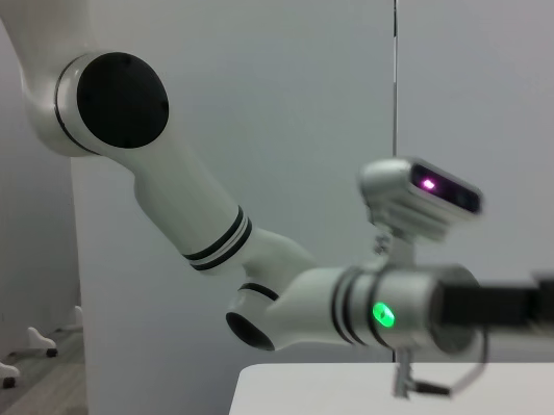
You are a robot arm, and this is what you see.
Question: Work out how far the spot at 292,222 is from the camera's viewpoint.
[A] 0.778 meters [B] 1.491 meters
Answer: A

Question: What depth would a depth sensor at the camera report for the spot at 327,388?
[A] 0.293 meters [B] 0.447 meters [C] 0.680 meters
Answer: C

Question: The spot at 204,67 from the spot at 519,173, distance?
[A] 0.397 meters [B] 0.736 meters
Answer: A

